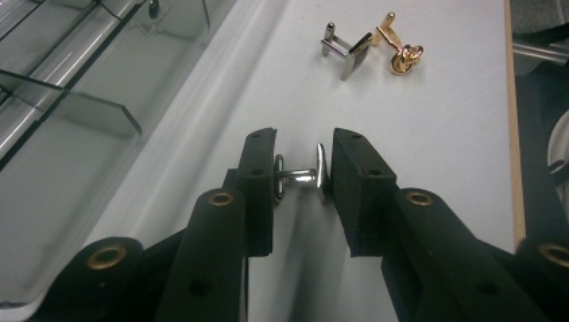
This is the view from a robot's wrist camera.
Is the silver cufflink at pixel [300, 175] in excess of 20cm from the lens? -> no
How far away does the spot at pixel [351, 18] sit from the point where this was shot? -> ~15.2cm
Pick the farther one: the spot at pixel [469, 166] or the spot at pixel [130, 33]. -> the spot at pixel [130, 33]
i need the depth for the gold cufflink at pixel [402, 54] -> ~12.4cm
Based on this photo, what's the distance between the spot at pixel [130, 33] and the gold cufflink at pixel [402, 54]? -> ~12.9cm
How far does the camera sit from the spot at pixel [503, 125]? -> ~12.1cm
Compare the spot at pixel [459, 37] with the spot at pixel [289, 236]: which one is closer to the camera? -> the spot at pixel [289, 236]
